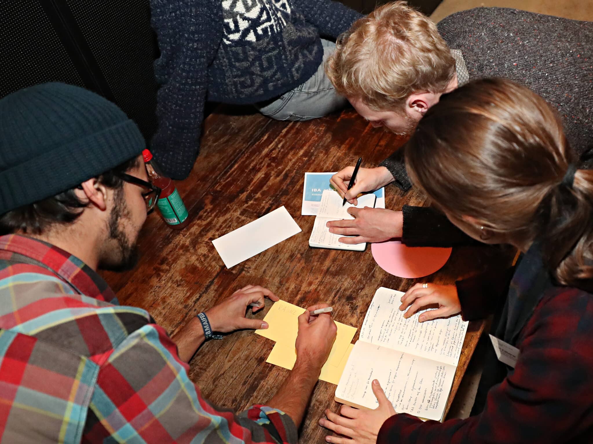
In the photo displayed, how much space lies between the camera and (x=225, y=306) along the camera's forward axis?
4.50 ft

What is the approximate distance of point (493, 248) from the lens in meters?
1.42

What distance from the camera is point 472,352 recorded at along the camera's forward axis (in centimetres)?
123

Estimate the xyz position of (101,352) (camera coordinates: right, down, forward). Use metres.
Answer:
(-0.35, 0.24, 0.81)

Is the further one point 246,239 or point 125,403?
point 246,239

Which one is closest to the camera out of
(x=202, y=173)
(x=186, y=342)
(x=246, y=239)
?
(x=186, y=342)

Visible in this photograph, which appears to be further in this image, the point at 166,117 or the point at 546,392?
the point at 166,117

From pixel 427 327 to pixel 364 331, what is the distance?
18 centimetres

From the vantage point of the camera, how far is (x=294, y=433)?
1.11 metres

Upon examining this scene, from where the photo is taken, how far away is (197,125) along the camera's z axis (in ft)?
6.41

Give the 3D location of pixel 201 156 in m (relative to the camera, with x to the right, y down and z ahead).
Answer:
(-0.42, -0.29, 1.99)

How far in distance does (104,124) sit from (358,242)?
860 mm

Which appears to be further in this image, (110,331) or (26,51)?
(26,51)

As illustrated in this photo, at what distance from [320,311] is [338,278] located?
151 mm

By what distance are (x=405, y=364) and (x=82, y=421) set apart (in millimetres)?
809

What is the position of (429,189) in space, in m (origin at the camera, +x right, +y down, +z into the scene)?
(0.28, -0.07, 0.95)

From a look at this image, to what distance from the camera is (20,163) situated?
934 millimetres

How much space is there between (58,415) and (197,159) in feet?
4.41

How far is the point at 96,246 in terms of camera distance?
1.11m

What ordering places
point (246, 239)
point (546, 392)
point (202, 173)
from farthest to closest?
1. point (202, 173)
2. point (246, 239)
3. point (546, 392)

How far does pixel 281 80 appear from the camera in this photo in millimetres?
2057

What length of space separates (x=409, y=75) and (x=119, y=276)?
3.89 feet

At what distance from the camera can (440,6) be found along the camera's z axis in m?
4.02
